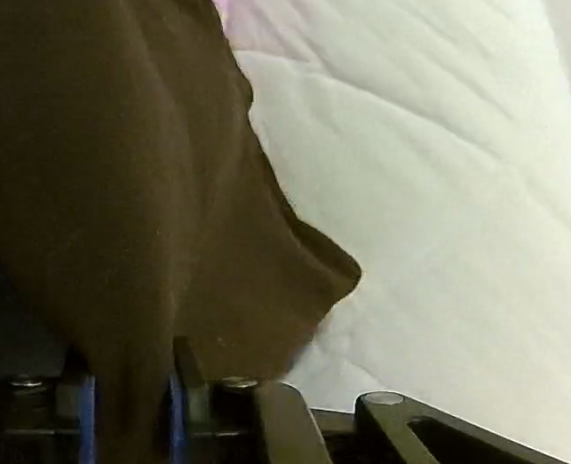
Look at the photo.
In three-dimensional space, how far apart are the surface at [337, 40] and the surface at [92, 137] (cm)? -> Roughly 40.1 cm
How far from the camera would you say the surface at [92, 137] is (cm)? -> Roughly 10.9 cm
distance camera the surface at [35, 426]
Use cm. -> Roughly 8.8 cm
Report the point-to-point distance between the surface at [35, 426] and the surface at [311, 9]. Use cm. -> Roughly 48.2 cm
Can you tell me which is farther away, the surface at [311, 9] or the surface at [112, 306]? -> The surface at [311, 9]
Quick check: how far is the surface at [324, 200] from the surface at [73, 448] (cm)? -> Roughly 32.0 cm
